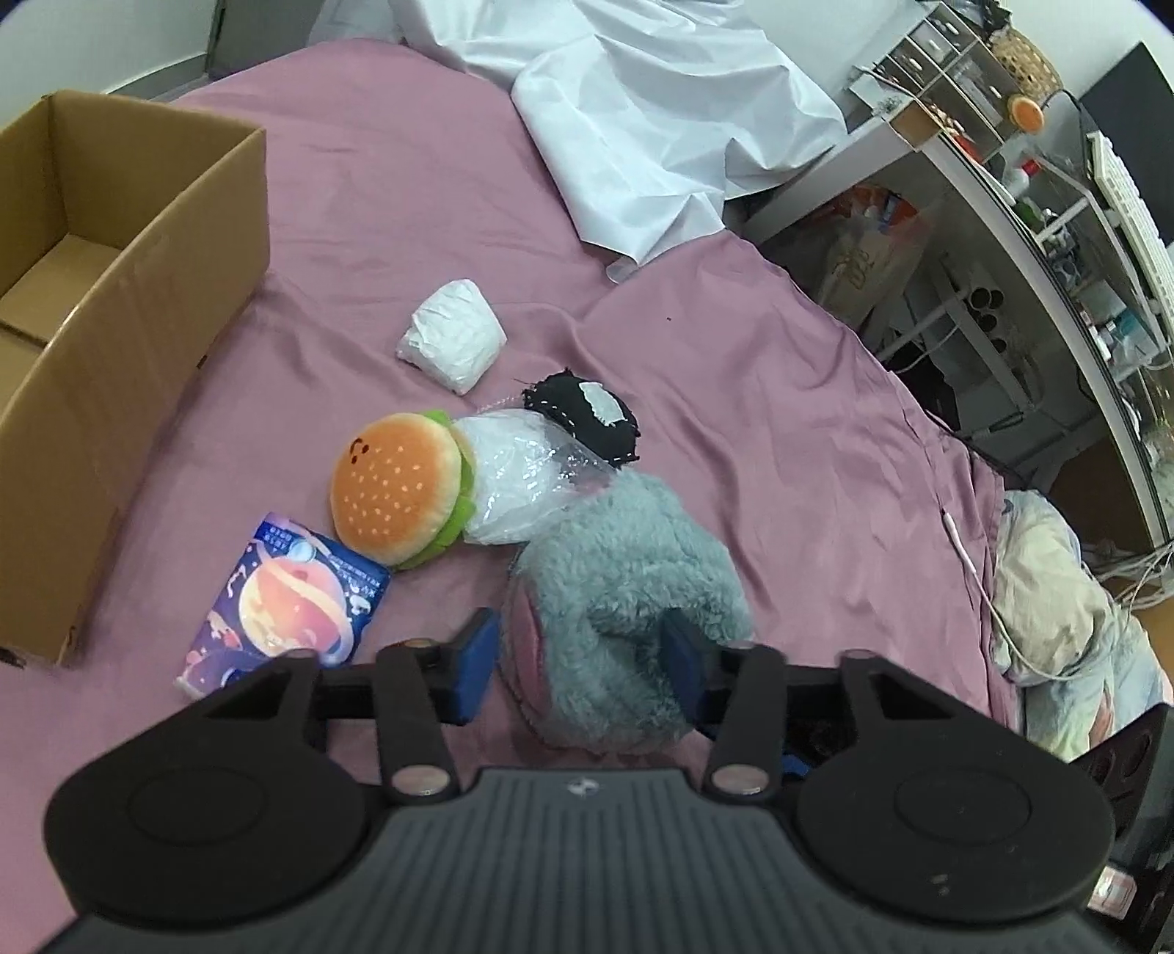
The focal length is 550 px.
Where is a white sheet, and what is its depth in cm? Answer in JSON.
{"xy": [660, 110], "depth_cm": 48.9}
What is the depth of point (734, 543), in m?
0.28
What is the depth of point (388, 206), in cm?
28.6
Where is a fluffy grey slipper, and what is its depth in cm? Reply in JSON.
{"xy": [624, 587], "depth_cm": 14.8}
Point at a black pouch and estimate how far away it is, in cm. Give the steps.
Pixel: (587, 422)
Endpoints: (539, 380), (636, 445)
Apparent span = sqrt((636 - 539)^2 + (445 - 380)^2) = 117 px
Physical span ≈ 5.5 cm
Distance = focal length * physical span / apparent span = 550 * 5.5 / 117 = 25.9 cm
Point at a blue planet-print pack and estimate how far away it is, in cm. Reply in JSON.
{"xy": [287, 605], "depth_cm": 15.8}
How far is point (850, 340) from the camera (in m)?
0.46
